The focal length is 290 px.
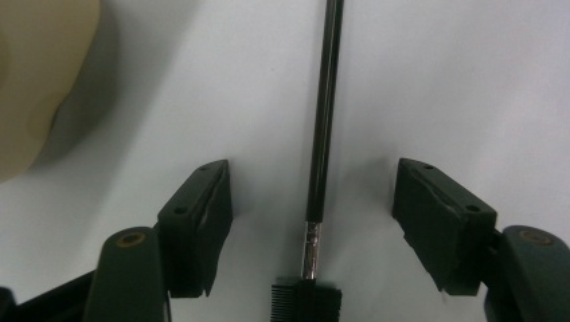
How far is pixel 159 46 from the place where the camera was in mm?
102

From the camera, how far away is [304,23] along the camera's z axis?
102 mm

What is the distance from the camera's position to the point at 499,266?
0.201 feet

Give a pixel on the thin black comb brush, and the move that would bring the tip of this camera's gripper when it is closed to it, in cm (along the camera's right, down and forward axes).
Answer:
(320,141), offset (0.3, -1.4, -1.0)

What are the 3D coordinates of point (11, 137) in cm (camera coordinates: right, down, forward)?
(-7.9, -0.7, 8.3)

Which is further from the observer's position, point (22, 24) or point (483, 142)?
point (483, 142)

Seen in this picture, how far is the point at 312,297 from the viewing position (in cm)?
10.6

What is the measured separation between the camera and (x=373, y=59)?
104 mm

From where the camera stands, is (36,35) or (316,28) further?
(316,28)

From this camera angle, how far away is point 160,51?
102 mm

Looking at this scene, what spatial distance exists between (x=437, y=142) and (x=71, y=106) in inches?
5.19

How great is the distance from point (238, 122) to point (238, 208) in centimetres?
3.1

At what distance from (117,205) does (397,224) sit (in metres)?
0.103

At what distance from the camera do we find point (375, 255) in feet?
0.356

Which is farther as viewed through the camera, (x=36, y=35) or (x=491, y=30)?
(x=491, y=30)

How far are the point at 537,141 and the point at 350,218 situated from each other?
0.245 ft

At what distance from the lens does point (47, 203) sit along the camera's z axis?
0.105 metres

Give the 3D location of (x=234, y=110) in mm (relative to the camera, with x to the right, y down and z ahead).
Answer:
(-18, -18, 104)
